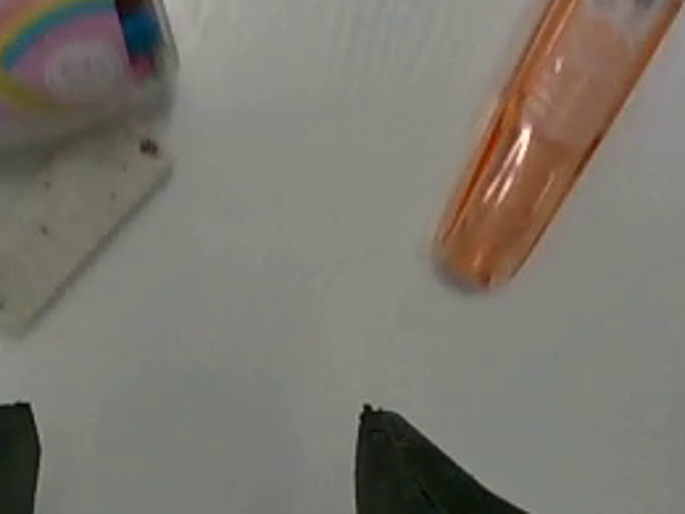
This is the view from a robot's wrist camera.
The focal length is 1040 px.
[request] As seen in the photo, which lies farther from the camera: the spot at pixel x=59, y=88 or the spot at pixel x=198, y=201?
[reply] spot at pixel x=198, y=201
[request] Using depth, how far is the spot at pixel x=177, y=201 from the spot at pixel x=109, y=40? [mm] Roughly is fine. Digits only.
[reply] 54
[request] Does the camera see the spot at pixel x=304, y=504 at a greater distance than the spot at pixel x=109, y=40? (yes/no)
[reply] Yes
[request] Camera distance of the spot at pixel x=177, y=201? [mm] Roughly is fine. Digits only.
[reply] 241
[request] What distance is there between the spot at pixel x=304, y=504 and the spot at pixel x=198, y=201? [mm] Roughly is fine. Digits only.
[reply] 79
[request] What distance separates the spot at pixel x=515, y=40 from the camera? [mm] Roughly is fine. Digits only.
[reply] 252
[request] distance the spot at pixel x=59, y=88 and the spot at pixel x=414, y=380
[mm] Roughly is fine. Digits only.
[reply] 112
